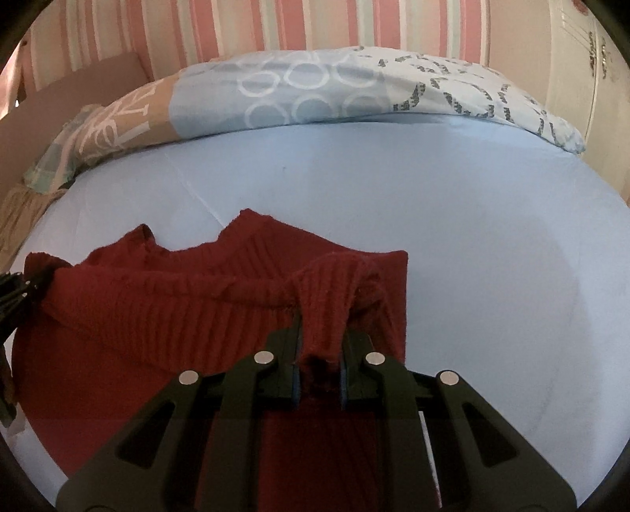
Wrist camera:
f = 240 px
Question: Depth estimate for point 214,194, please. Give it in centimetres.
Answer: Approx. 29.3 centimetres.

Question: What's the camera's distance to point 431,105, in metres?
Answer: Approx. 0.397 metres.

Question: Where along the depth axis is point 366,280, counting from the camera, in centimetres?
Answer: Approx. 12.0 centimetres.

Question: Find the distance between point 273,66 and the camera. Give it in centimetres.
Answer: Approx. 41.4 centimetres.

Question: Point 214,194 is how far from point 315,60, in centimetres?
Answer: Approx. 40.2 centimetres.

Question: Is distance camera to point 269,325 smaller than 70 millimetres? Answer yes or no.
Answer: No.

